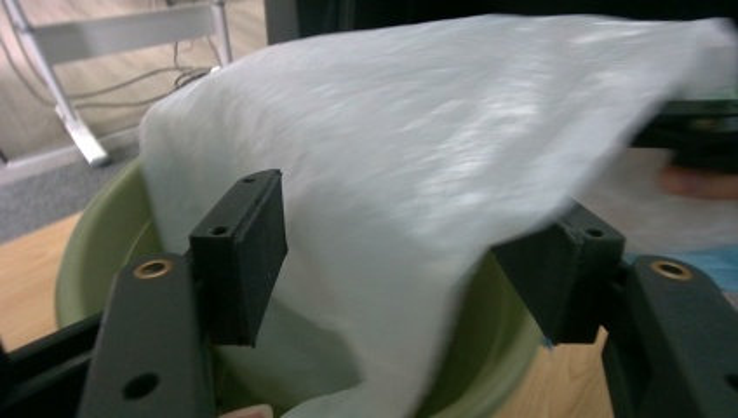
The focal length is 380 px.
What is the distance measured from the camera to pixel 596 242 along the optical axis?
72 mm

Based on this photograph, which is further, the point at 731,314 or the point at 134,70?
the point at 134,70

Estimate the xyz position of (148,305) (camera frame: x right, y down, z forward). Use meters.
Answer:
(-0.038, 0.017, 0.064)

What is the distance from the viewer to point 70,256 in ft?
0.498

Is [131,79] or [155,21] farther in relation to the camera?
[131,79]

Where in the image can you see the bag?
[418, 131]

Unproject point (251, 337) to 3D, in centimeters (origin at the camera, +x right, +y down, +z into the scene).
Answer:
(-2.6, 2.9, 8.4)

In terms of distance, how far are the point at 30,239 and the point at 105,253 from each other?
0.334m

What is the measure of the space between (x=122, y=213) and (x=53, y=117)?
6.415 feet

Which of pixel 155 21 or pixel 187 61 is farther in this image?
pixel 187 61

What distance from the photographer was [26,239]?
39.8cm

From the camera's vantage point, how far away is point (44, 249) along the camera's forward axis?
0.390 metres

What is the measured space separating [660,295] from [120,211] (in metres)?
0.209

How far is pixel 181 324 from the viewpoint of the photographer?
0.200ft

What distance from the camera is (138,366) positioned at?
5.4 centimetres

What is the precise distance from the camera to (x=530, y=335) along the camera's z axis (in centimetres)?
14.6

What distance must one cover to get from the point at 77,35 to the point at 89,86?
48.3 centimetres

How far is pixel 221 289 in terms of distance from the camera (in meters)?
0.078
